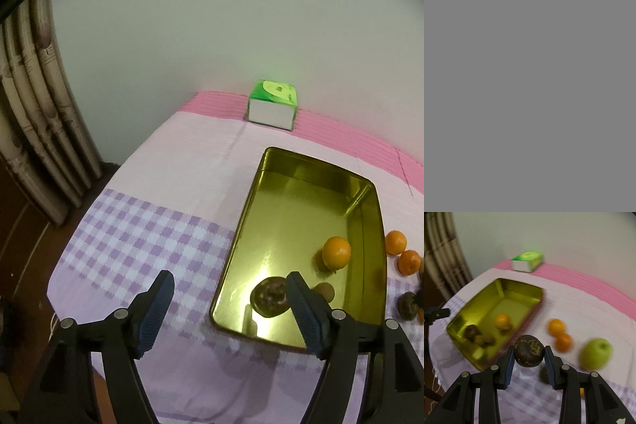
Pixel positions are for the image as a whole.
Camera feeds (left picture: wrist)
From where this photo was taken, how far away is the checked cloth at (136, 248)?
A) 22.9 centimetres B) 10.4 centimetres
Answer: A
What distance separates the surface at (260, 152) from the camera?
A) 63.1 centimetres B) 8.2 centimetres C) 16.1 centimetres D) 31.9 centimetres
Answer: D
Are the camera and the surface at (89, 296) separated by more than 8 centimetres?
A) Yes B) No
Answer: A
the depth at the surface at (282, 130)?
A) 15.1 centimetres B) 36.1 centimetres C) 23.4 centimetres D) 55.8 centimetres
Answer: B
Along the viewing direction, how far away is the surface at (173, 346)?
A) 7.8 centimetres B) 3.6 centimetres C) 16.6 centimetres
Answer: C
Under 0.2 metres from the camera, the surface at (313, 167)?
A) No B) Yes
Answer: A
